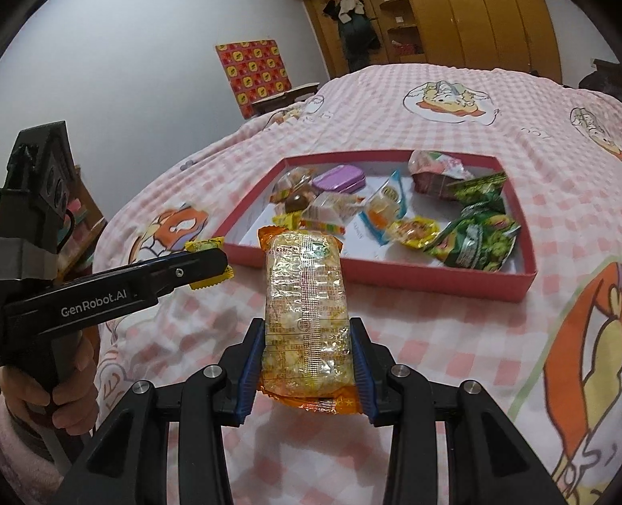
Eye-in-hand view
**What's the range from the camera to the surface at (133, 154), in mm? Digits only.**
1206

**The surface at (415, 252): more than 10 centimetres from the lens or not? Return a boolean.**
True

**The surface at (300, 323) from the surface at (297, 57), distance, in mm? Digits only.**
3251

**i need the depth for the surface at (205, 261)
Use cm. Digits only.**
14.2

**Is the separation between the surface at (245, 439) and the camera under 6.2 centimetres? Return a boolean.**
False

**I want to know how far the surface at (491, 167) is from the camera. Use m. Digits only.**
0.208

